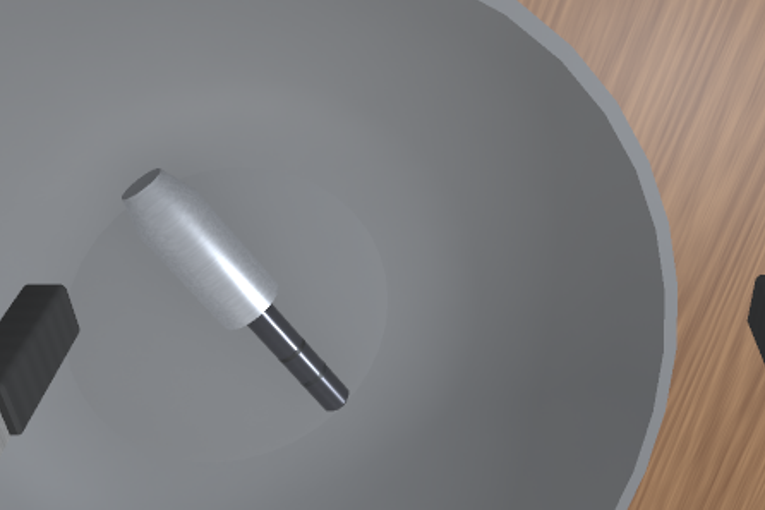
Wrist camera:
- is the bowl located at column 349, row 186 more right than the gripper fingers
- No
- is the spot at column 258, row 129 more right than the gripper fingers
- No
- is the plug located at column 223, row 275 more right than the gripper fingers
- No
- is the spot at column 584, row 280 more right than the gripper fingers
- Yes
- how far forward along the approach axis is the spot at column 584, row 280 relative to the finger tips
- 1.6in
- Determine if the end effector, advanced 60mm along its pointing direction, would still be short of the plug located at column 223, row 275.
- No
